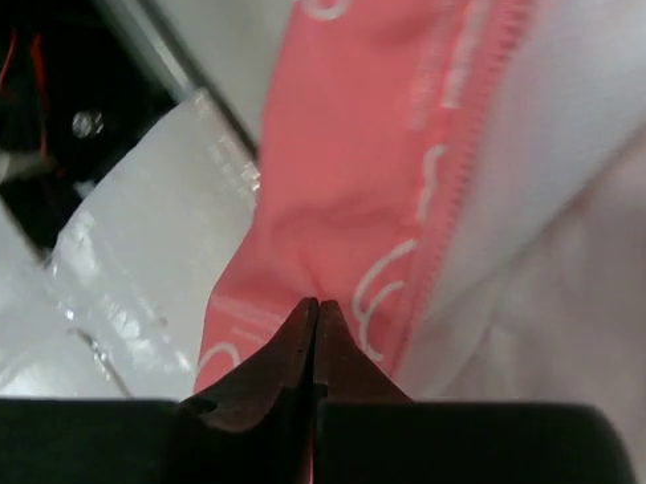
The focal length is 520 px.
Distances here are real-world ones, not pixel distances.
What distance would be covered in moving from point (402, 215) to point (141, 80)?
143 mm

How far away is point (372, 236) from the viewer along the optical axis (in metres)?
0.16

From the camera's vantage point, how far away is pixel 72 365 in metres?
0.30

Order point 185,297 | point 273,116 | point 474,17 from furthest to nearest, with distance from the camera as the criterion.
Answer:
point 185,297 > point 273,116 > point 474,17

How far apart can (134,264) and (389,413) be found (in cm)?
24.5

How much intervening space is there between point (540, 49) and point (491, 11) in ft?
0.06

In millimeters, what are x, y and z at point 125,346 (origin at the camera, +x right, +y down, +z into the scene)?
(-105, 56, 278)

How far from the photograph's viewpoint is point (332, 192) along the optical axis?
158mm

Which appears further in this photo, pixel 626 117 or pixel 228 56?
pixel 228 56

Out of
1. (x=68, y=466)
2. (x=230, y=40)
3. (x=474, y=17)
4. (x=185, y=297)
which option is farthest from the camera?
(x=185, y=297)

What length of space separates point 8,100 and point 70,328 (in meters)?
0.12

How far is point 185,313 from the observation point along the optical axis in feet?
0.83

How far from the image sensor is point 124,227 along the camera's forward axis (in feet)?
0.84

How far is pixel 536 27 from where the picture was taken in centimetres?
14.2

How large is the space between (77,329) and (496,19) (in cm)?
26.3

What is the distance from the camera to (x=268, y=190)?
168 mm

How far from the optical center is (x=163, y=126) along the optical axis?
230 millimetres

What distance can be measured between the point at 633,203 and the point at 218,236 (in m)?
0.16

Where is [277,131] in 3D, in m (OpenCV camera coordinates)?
(-0.014, -0.035, 0.165)

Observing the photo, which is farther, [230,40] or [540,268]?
[230,40]

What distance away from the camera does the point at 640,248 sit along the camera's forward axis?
0.537 ft

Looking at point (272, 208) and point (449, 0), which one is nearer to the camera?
point (449, 0)

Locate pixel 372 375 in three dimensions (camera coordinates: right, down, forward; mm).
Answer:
(9, 23, 90)
